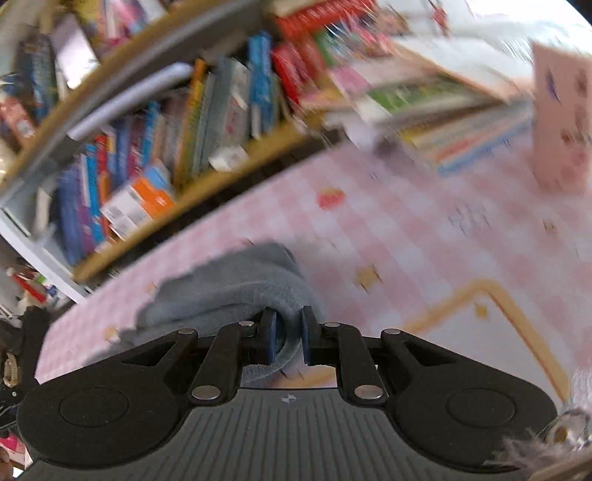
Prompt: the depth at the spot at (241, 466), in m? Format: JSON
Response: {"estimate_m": 0.036}

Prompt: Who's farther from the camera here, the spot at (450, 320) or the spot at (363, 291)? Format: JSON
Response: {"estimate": "spot at (363, 291)"}

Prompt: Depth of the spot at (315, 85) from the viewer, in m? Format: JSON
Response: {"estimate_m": 0.459}

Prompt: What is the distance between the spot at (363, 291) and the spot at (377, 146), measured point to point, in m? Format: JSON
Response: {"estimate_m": 0.241}

